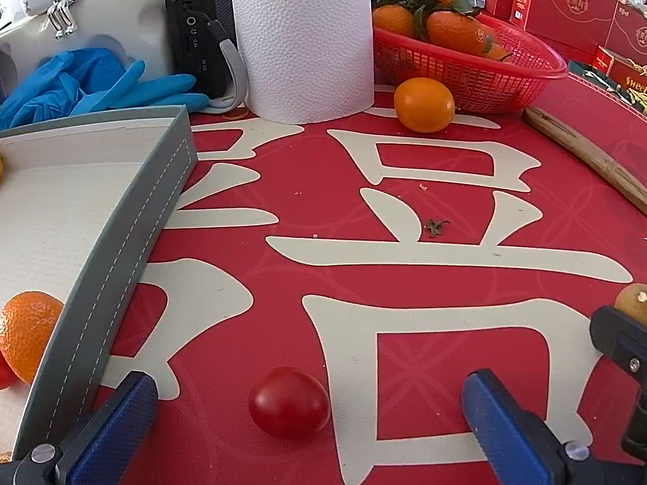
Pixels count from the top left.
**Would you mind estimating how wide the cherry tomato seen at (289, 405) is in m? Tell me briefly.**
The cherry tomato seen at (289, 405): about 0.023 m.

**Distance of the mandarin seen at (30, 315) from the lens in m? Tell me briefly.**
Roughly 0.092 m.

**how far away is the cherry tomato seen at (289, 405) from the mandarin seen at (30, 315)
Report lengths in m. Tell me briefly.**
Around 0.088 m.

